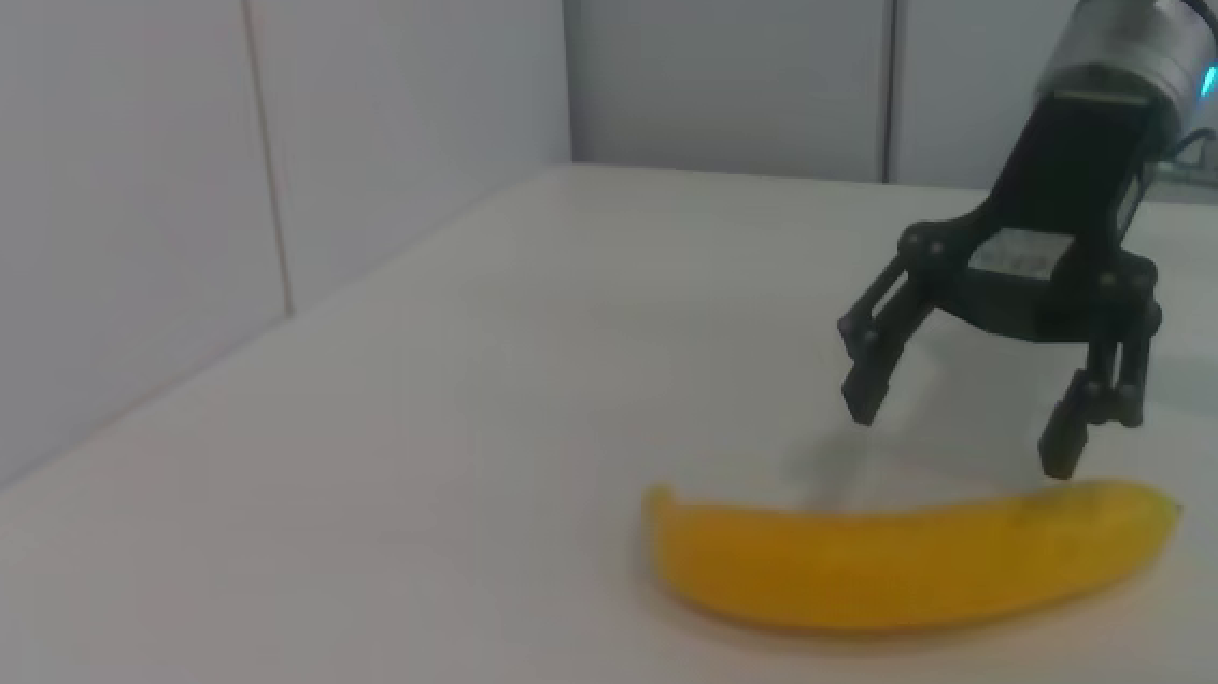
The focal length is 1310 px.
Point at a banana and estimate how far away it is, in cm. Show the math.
Pixel: (982, 560)
Edges: (655, 561), (1159, 554)
Apparent span = √((1159 − 655)² + (561 − 554)²) = 504 px
Real span ≈ 17.2 cm
Distance = focal length × real span ÷ apparent span = 1310 × 17.2 ÷ 504 = 44.7 cm
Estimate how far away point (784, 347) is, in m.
0.64
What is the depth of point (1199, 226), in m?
0.79
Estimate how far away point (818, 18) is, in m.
0.91
